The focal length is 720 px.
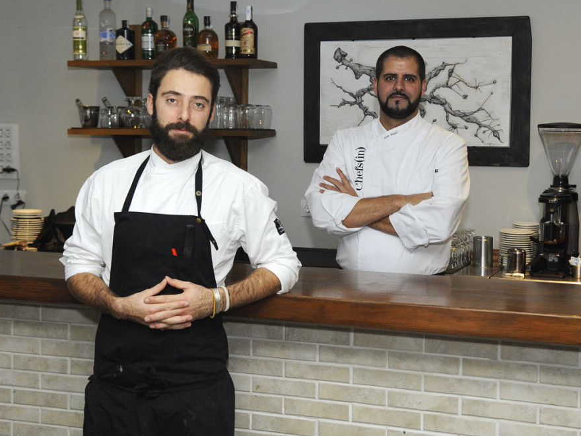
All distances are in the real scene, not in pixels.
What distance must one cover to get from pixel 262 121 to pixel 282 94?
0.24 metres

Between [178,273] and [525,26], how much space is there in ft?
8.72

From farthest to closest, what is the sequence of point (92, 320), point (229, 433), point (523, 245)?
point (523, 245), point (92, 320), point (229, 433)

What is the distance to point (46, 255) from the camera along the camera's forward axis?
2.61m

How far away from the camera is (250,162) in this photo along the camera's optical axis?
425 centimetres

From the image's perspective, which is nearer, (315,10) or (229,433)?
(229,433)

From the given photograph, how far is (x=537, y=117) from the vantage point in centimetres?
372

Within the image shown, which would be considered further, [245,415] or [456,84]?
[456,84]

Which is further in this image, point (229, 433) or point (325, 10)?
point (325, 10)

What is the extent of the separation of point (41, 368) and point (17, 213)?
7.31ft

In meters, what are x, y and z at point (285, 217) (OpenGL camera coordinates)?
(-0.03, 0.01, -4.23)

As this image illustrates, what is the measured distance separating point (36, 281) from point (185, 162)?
1.96 feet

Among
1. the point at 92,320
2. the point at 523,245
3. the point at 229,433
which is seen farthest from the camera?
the point at 523,245

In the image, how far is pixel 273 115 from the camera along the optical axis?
4.19 metres

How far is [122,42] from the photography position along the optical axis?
416 centimetres

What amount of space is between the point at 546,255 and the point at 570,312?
173 cm

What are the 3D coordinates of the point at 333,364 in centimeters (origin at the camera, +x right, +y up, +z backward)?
(12, -41, -203)

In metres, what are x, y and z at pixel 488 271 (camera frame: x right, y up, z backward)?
(1.00, -0.27, -3.58)

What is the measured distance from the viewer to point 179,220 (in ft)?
5.92

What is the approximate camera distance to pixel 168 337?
1.80 meters

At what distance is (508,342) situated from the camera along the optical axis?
1.88 metres

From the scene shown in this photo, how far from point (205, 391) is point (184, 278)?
0.29m

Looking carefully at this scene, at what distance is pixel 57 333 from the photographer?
7.45 ft
